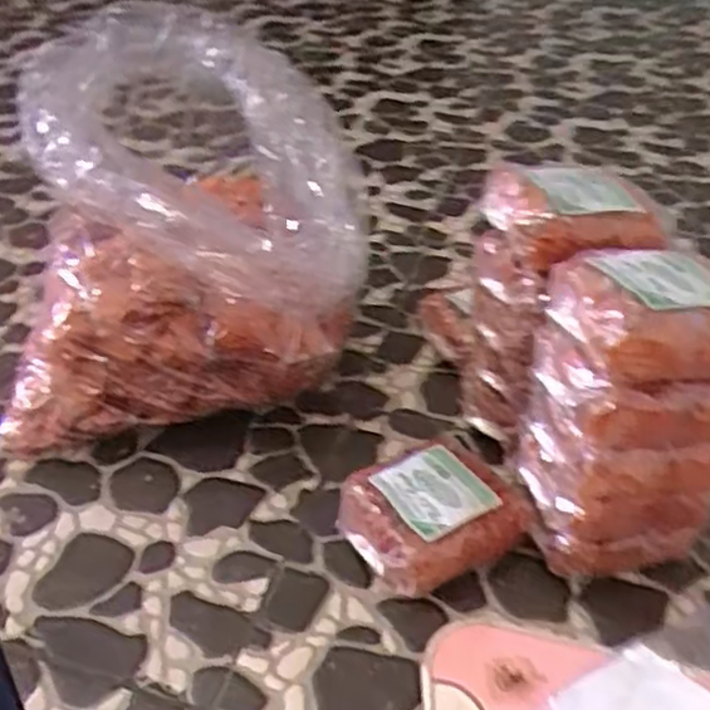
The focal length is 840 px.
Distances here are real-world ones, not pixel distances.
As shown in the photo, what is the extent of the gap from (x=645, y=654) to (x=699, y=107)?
1068 millimetres

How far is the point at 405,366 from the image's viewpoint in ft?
3.174

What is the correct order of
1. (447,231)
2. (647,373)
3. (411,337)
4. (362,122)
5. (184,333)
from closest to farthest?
(647,373) → (184,333) → (411,337) → (447,231) → (362,122)

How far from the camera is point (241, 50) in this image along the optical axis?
886mm

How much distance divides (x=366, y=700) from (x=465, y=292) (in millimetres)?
481

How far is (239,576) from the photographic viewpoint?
767mm

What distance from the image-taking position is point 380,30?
1.520 metres

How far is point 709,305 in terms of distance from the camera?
633mm

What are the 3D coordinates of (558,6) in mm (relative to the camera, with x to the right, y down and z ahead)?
(381, -652, 1568)

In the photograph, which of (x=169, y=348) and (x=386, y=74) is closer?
(x=169, y=348)

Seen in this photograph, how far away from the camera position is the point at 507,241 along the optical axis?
760 mm

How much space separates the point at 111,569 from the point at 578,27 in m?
1.252

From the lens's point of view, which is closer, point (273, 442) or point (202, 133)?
point (273, 442)

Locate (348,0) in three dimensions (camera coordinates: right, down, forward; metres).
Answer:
(-0.012, -0.649, 1.530)

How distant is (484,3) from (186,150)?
61.2 cm

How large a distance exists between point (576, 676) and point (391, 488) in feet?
0.728

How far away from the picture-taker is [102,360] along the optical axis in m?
0.812

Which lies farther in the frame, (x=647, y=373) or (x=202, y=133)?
(x=202, y=133)

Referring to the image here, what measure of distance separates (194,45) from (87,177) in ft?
0.741

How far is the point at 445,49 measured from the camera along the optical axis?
1.503 meters

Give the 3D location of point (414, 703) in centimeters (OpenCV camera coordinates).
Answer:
(4.7, 27.8, 66.8)

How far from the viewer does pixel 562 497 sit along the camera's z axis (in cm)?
72.0

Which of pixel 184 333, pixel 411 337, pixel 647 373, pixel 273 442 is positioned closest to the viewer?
pixel 647 373
